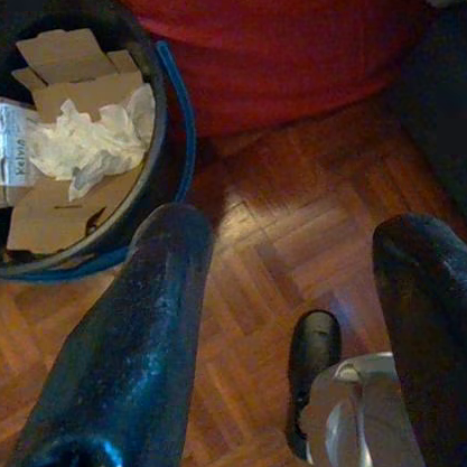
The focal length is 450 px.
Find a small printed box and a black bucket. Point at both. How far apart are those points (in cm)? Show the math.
Small printed box: at (6, 148), depth: about 53.6 cm
Black bucket: at (166, 108), depth: about 41.4 cm
Gap across the image: about 21.6 cm
Depth gap = 53.6 - 41.4 = 12.2 cm
Straight-line distance = sqrt(gap across the image^2 + depth gap^2) = sqrt(21.6^2 + 12.2^2) = 24.8 cm
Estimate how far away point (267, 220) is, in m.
0.672
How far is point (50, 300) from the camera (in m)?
0.664
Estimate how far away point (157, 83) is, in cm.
41.5
